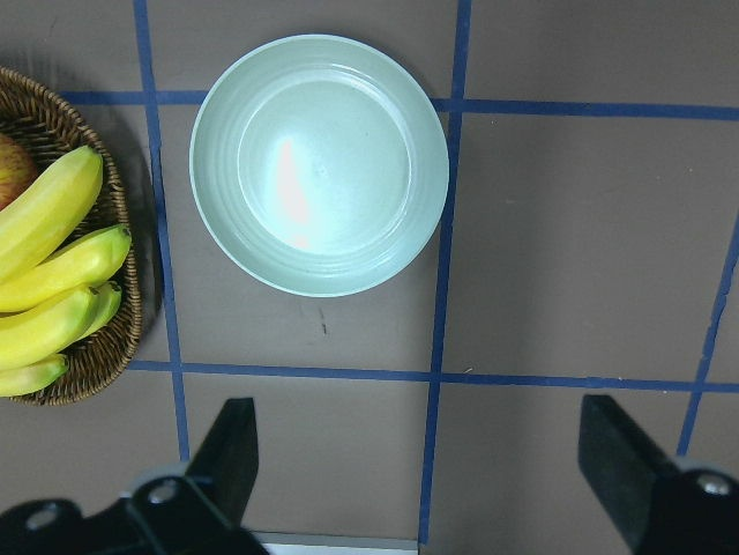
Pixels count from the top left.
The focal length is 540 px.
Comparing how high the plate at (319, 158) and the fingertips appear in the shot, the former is higher.
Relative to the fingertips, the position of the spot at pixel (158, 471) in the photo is lower.
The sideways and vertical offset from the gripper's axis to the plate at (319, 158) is 6 cm to the left and 7 cm up.
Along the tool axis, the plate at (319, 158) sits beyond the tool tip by 28 cm.
